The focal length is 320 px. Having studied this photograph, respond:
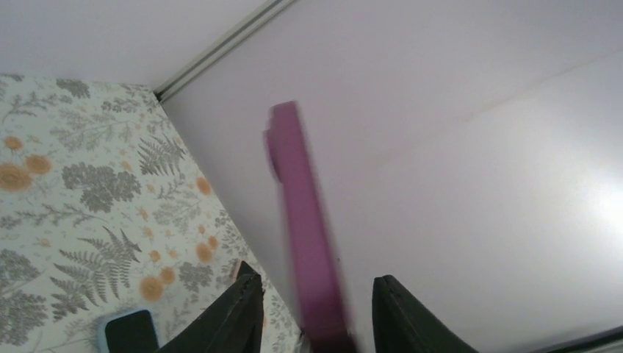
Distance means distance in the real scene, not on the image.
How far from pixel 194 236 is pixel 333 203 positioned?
325mm

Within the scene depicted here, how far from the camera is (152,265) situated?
521 millimetres

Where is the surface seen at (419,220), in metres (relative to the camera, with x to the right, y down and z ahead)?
(0.250, 0.104, 0.743)

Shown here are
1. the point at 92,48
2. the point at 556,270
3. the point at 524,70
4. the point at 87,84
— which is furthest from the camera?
the point at 556,270

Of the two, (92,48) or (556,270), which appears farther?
(556,270)

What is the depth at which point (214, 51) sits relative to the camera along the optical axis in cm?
74.1

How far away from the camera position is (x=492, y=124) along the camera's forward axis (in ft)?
2.185

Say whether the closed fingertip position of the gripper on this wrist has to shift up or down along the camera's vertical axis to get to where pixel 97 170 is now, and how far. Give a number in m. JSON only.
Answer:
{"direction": "up", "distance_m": 0.043}

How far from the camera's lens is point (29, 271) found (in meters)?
0.374

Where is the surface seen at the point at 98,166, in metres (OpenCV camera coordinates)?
(-0.357, -0.015, 0.525)

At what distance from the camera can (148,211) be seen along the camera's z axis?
22.43 inches

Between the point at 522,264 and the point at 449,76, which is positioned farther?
the point at 522,264

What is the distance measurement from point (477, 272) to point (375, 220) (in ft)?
0.870

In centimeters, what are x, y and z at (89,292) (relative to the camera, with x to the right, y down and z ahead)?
(-29.7, 15.5, 41.8)

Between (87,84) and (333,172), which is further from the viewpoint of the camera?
(333,172)

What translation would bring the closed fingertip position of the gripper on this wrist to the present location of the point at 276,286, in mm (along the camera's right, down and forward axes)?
(-96, 253, 731)

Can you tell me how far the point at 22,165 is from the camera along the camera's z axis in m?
0.423

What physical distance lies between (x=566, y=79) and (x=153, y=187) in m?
0.835

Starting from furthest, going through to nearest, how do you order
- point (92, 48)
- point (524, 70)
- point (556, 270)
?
point (556, 270) > point (524, 70) > point (92, 48)

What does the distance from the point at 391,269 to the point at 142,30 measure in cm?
72.9

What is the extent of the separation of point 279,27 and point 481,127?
0.493 m

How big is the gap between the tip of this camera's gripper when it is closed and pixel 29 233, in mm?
465

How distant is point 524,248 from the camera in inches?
27.79

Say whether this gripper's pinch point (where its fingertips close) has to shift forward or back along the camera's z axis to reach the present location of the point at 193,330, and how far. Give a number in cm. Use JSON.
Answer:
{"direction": "back", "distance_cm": 3.5}

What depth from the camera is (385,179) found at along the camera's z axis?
73.9cm

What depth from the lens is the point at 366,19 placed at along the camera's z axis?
26.58 inches

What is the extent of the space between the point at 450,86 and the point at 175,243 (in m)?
0.635
